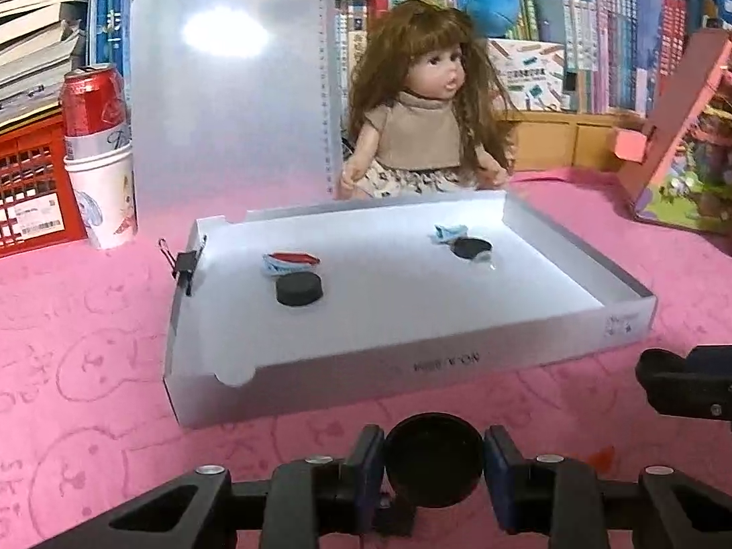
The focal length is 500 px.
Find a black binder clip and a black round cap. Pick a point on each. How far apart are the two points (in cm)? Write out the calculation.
Black binder clip: at (184, 264), depth ≈ 32.0 cm
Black round cap: at (433, 452), depth ≈ 16.0 cm
Gap across the image ≈ 19.4 cm
Depth gap = 32.0 − 16.0 = 16.0 cm
Total distance = √(gap across the image² + depth gap²) = √(19.4² + 16.0²) = 25.1 cm
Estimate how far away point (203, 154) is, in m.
0.450
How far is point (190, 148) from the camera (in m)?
0.443
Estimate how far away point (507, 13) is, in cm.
54.3
